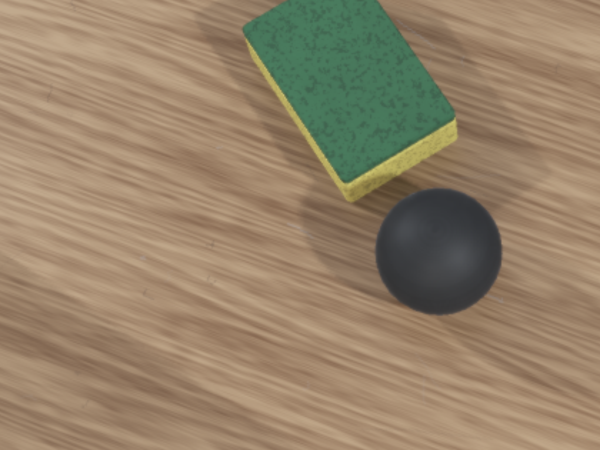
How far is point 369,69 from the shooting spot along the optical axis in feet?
2.687

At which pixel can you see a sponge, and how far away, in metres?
[350, 83], 0.818 metres

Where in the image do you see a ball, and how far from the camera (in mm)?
(439, 252), 757 mm

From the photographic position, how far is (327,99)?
816 mm

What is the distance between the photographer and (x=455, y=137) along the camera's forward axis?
2.718 ft

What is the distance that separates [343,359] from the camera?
2.633 ft

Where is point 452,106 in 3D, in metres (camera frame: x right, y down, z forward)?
(0.070, -0.054, 0.808)

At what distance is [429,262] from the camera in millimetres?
757

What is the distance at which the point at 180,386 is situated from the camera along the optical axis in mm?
808

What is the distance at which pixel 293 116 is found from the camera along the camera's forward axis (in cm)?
83.7

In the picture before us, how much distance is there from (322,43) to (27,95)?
0.150 meters

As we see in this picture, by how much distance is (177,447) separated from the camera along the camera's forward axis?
798mm

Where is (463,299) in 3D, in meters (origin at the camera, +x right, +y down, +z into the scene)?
(0.071, 0.032, 0.768)

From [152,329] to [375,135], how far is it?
13.6cm
